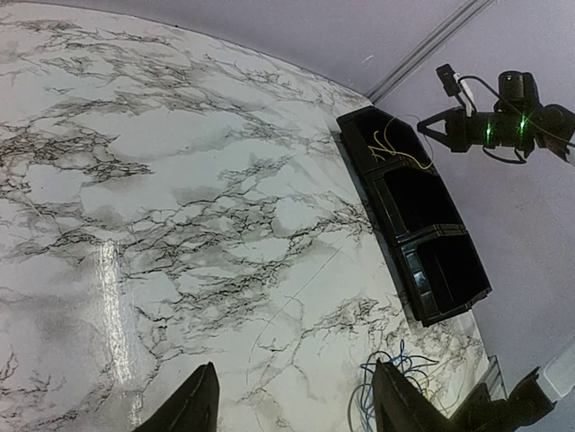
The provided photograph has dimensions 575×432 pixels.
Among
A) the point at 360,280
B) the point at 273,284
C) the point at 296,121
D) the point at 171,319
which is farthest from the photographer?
the point at 296,121

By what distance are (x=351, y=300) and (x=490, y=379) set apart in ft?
1.371

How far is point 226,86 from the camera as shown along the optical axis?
16.20 inches

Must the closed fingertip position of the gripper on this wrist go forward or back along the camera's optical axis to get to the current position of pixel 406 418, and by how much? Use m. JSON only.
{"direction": "back", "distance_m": 0.032}

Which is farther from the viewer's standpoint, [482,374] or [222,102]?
[482,374]

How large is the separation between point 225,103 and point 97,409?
0.381 meters

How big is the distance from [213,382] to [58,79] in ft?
1.182

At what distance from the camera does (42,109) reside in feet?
0.735

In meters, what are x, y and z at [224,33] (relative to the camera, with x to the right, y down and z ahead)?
(-0.132, -0.358, 0.494)

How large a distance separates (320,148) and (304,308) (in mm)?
264

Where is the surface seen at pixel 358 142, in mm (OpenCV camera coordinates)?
(107, -129, 477)

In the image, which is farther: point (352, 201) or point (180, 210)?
point (352, 201)

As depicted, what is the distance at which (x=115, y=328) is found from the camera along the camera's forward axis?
19.2 centimetres

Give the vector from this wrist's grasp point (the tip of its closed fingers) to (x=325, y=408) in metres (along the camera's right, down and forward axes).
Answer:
(0.031, 0.128, 0.164)

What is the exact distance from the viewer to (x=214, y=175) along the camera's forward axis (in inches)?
12.62

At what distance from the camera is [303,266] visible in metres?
0.331

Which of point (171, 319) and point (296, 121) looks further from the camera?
point (296, 121)

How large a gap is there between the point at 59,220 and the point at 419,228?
0.543 m

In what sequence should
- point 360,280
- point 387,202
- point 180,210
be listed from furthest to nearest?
1. point 387,202
2. point 360,280
3. point 180,210

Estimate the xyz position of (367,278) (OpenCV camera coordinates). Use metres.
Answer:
(0.098, 0.074, 0.385)

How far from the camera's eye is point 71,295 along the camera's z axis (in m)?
0.182

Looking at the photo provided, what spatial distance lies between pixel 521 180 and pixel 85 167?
71.7cm

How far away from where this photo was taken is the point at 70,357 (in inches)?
6.33

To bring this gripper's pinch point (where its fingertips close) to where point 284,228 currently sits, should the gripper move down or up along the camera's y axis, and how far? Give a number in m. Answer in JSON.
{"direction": "up", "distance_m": 0.046}

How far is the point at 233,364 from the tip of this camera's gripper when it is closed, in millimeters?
163

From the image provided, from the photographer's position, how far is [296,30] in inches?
21.08

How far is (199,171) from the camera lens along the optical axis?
0.310 meters
